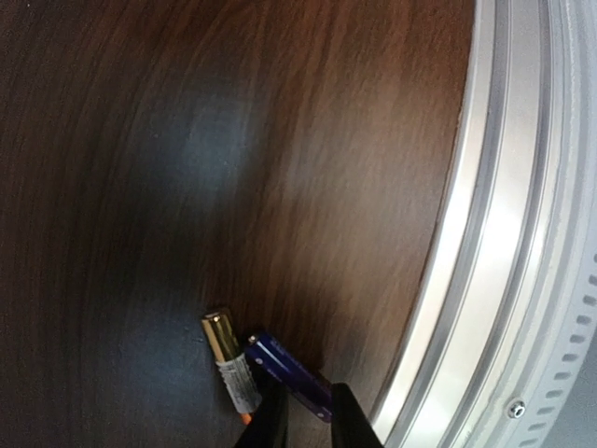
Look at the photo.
1. Need depth of the spot at (439, 396) from the camera. I need it in cm. Answer in a sentence.
Along the camera's viewing axis, the spot at (439, 396) is 11.3 centimetres out.
2. Could you estimate how far the spot at (406, 264) is from the camera? I need it in cm. Answer in a sentence.
In camera coordinates, the spot at (406, 264) has a depth of 10.5 centimetres.
3. What's the depth to the spot at (324, 306)? I need it in cm. Answer in a sentence.
From the lens, the spot at (324, 306) is about 10.3 centimetres away.
4. Checking: how far is the spot at (568, 320) from my camera right now? I need it in cm. Answer in a sentence.
The estimated depth of the spot at (568, 320) from the camera is 11.7 centimetres.
5. The spot at (380, 218) is how far from the camera? I need it in cm. Answer in a sentence.
The camera sees the spot at (380, 218) at a depth of 10.3 centimetres.
6. In this image, is the spot at (399, 216) over 4.4 centimetres away from the camera? (yes/no)
yes
7. Compute the depth of the spot at (449, 243) in camera coordinates. I need it in cm. Answer in a sentence.
The z-distance from the camera to the spot at (449, 243) is 10.7 centimetres.
